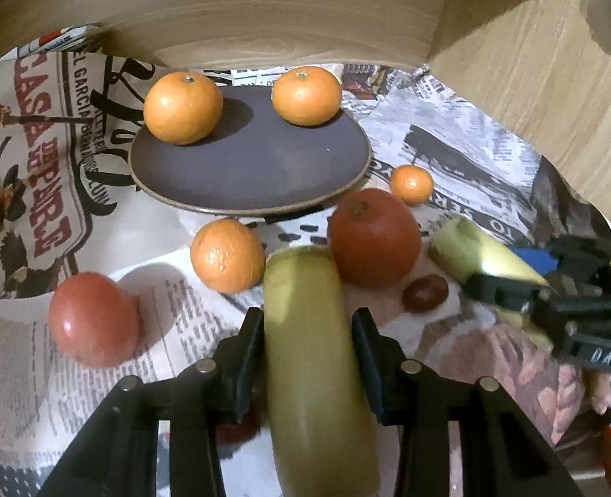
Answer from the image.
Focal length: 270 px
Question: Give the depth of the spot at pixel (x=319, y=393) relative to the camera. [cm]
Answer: About 7.8cm

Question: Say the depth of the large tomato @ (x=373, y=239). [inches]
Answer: About 4.6in

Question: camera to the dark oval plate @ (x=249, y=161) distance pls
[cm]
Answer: About 19.4cm

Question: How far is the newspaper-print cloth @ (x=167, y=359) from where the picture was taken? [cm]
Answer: About 10.5cm

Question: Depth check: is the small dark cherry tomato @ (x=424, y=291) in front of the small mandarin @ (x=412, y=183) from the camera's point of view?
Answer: Yes

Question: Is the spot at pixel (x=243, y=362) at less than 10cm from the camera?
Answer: Yes

